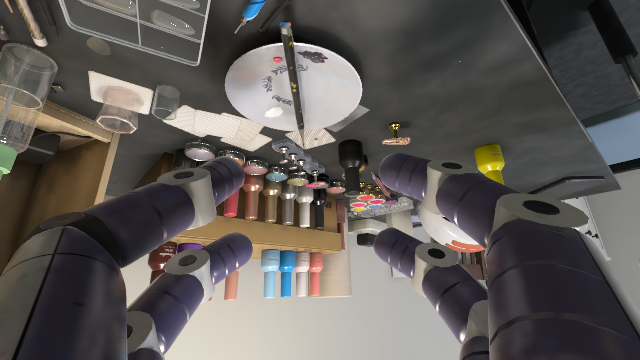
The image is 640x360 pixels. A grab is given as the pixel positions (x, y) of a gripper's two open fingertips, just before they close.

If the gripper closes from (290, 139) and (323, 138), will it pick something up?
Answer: No

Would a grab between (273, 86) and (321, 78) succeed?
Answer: Yes

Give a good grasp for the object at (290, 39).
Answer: [[281, 87], [312, 86]]

